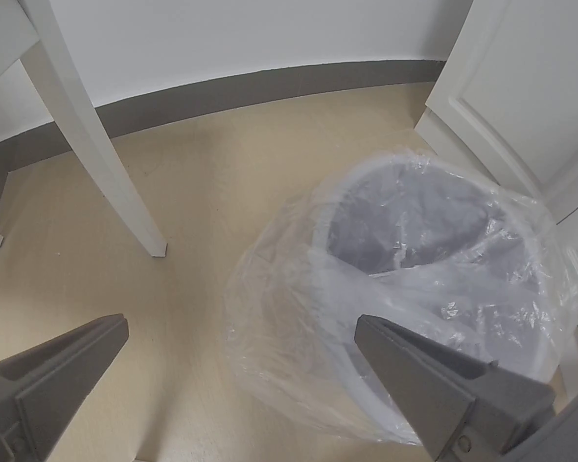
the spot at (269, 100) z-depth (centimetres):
60.1
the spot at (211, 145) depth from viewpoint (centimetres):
51.0
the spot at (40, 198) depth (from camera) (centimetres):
37.5
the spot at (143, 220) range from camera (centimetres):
29.6
